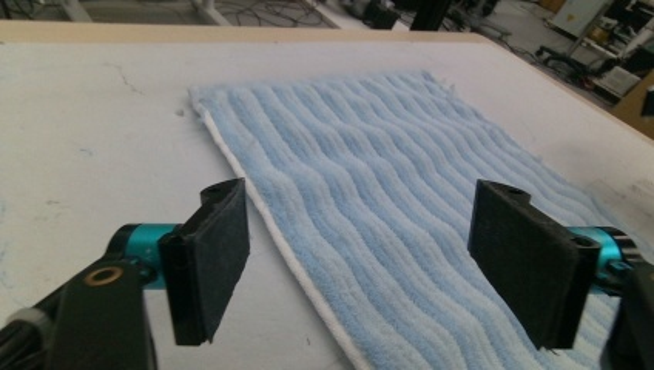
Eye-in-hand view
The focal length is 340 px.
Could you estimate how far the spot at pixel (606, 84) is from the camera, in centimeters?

Close to 279.5 cm.

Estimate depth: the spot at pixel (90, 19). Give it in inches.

53.4 in, roughly.

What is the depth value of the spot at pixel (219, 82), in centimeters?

I'd estimate 25.1 cm.

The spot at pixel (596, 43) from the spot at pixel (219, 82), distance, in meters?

They're about 4.193 m apart.

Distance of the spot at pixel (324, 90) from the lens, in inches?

11.3 in.

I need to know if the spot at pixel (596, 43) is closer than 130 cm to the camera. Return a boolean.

false

